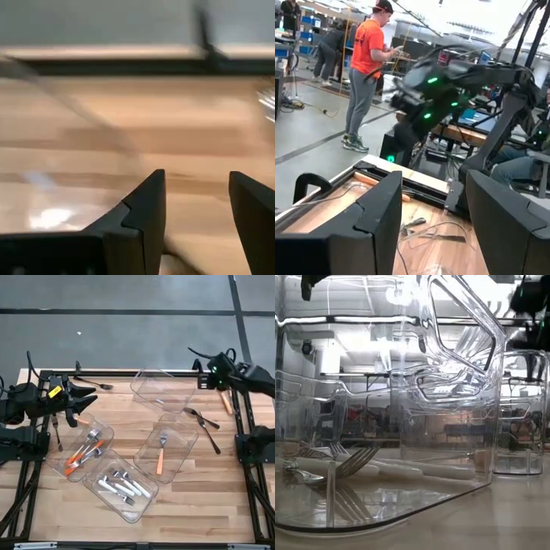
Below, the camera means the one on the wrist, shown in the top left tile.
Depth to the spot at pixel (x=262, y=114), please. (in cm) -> 26.6cm
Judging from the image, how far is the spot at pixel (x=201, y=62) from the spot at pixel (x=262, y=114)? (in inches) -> 3.7in
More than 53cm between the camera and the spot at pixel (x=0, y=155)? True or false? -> false
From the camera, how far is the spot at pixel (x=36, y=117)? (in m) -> 0.345m
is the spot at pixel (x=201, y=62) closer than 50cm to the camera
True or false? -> true
